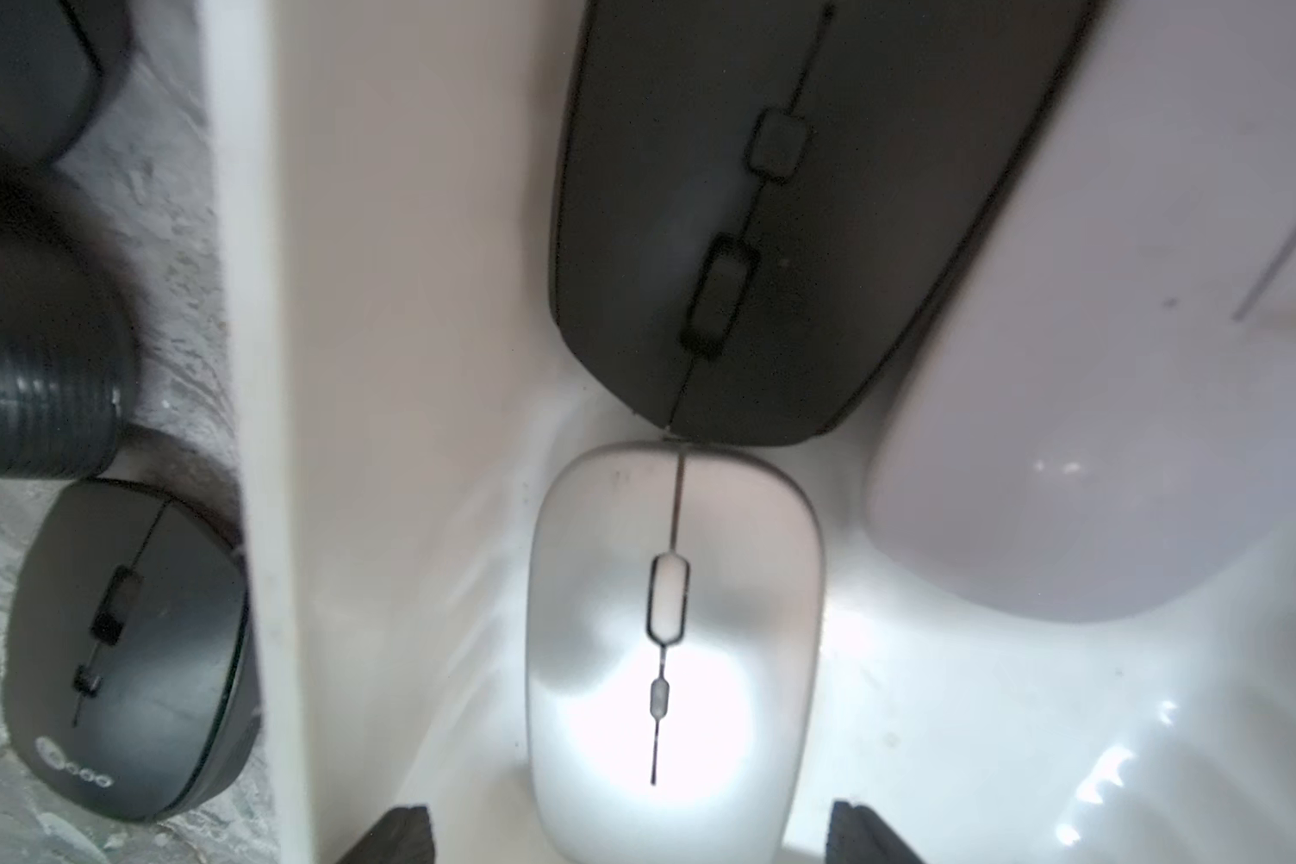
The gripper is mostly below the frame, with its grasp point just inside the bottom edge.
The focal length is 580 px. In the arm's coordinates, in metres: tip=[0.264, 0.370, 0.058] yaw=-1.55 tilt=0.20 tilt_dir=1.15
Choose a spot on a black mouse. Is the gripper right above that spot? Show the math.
Black mouse: pixel (129, 692)
Where the gripper would land: (656, 744)
Offset right in the image ≈ -0.120 m
Offset up in the image ≈ -0.004 m
Image right, in the arm's axes = (cos(yaw), sin(yaw)) = (cos(-1.55), sin(-1.55)) = (0.021, -1.000)
Image up, in the arm's axes = (-sin(yaw), cos(yaw)) = (1.000, 0.021)
Move = offset right * image right + offset up * image up = -0.120 * (0.021, -1.000) + (-0.004) * (1.000, 0.021) = (-0.007, 0.120) m
New position = tip + move = (0.264, 0.370) + (-0.007, 0.120) = (0.257, 0.490) m
Length of the move = sqrt((-0.007)^2 + 0.120^2) = 0.120 m
Lined up (within 0.02 m)? 0.120 >= 0.02, so no
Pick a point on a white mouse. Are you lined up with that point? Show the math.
White mouse: pixel (676, 562)
Where the gripper would land: (656, 744)
Offset right in the image ≈ 0.003 m
Offset up in the image ≈ 0.036 m
Image right, in the arm's axes = (cos(yaw), sin(yaw)) = (cos(-1.55), sin(-1.55)) = (0.021, -1.000)
Image up, in the arm's axes = (-sin(yaw), cos(yaw)) = (1.000, 0.021)
Move = offset right * image right + offset up * image up = 0.003 * (0.021, -1.000) + 0.036 * (1.000, 0.021) = (0.036, -0.002) m
New position = tip + move = (0.264, 0.370) + (0.036, -0.002) = (0.300, 0.368) m
Length of the move = sqrt(0.036^2 + (-0.002)^2) = 0.036 m
Lined up (within 0.02 m)? 0.036 >= 0.02, so no
